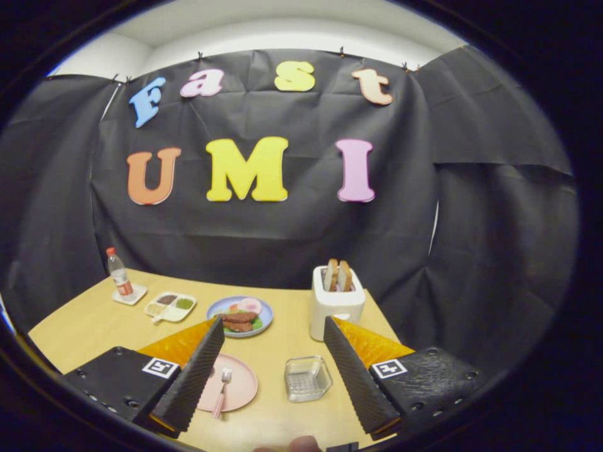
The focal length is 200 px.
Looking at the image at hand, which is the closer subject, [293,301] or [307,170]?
[293,301]

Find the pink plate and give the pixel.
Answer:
(241, 386)

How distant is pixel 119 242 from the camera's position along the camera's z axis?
743 millimetres

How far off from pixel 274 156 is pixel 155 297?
31.13 inches

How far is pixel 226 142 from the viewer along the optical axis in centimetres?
74.3

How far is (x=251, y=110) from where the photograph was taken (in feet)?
2.376

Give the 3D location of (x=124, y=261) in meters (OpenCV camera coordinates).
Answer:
(-0.944, 0.219, 0.760)

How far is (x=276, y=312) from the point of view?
58.9 centimetres

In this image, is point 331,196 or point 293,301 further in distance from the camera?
point 331,196

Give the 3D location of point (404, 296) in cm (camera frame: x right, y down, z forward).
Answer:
(54.1, 40.4, 87.7)

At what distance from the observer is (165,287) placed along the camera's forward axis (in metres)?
0.643

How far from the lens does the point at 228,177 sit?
77.5cm

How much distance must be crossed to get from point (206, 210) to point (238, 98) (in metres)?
0.614

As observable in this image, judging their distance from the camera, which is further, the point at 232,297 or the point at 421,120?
the point at 421,120

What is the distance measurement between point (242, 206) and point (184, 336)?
0.741 metres

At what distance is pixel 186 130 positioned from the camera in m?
0.707

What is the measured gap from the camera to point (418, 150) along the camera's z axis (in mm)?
755

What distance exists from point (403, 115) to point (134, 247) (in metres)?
1.540
